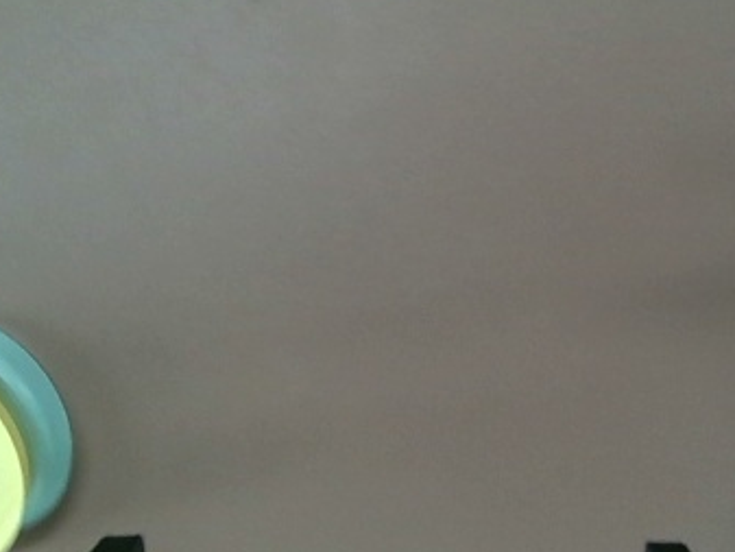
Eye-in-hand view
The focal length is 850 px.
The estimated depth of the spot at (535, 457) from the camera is 0.56m.
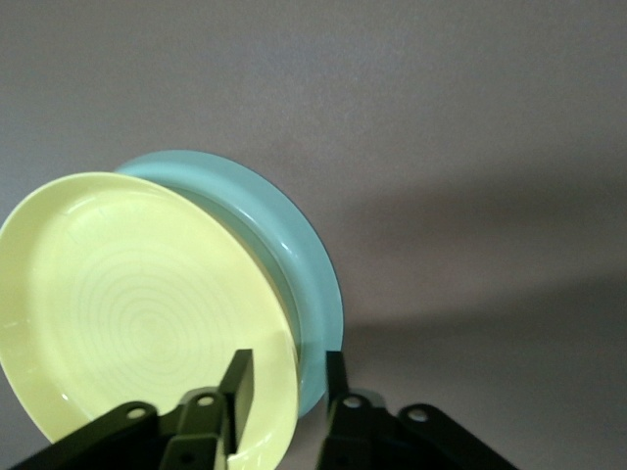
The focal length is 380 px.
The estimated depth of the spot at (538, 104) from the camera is 0.16m.
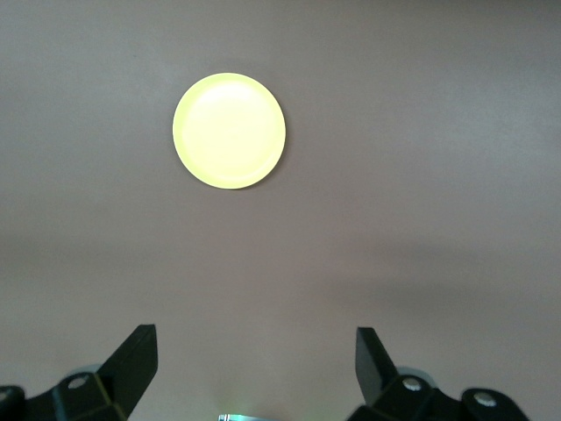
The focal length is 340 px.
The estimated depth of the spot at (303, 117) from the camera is 0.57m.
